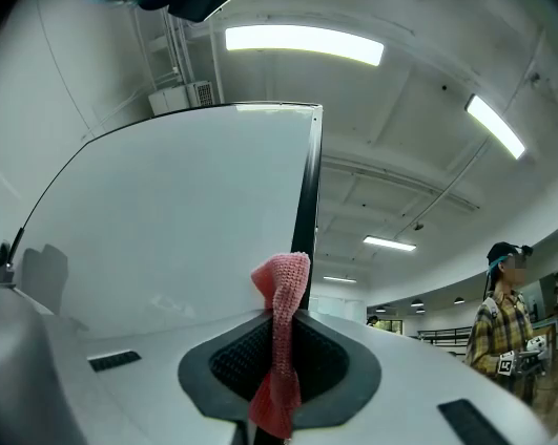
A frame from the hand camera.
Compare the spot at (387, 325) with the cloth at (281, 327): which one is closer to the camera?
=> cloth at (281, 327)
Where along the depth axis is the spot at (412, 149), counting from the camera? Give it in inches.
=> 70.3
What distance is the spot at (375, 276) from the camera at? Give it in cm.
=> 459.3
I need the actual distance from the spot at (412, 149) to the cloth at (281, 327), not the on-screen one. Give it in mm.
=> 2805
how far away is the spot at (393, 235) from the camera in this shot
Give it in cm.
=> 362.0
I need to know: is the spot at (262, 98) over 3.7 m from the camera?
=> nope
